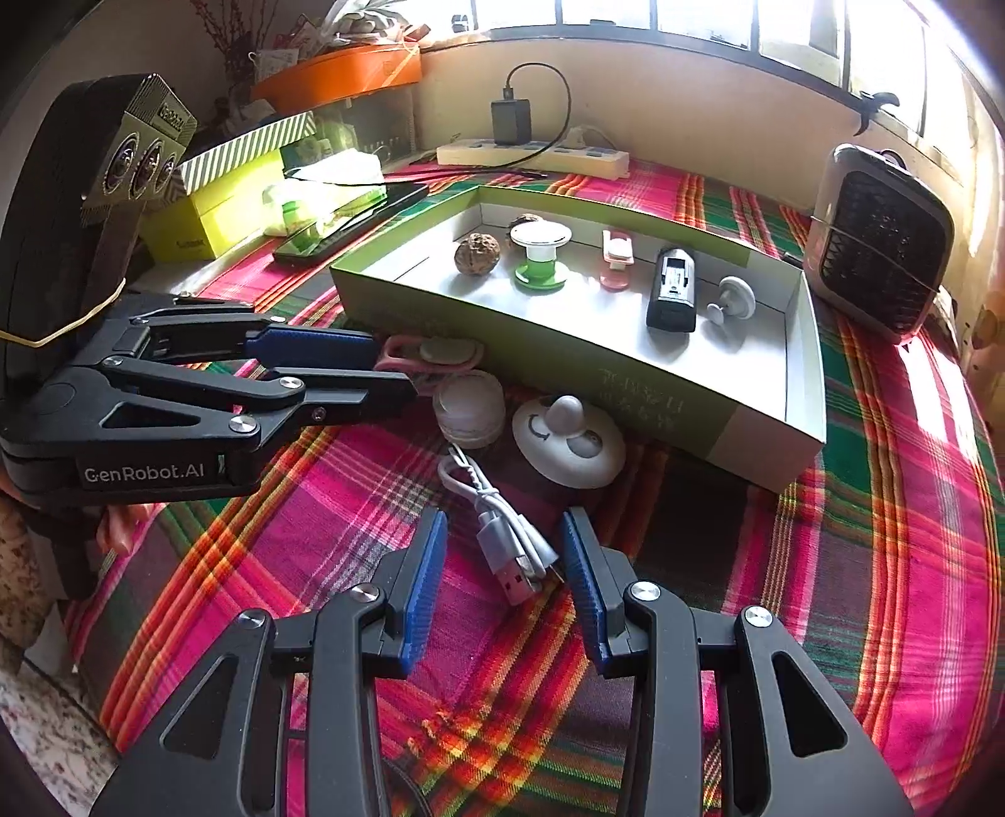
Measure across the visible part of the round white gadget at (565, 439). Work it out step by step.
Actual size ≈ 4.2 cm
Opposite edges: (514, 415), (622, 467)
Size in pixels = sqrt((622 - 514)^2 + (467 - 415)^2) = 120 px
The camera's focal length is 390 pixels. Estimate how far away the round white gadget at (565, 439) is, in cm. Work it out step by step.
Distance = focal length * actual size / size in pixels = 390 * 4.2 / 120 = 13.7 cm
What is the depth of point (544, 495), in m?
0.137
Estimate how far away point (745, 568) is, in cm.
11.1
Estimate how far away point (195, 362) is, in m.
0.124
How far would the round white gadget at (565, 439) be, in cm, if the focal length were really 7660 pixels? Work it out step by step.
Distance = focal length * actual size / size in pixels = 7660 * 4.2 / 120 = 268.1 cm
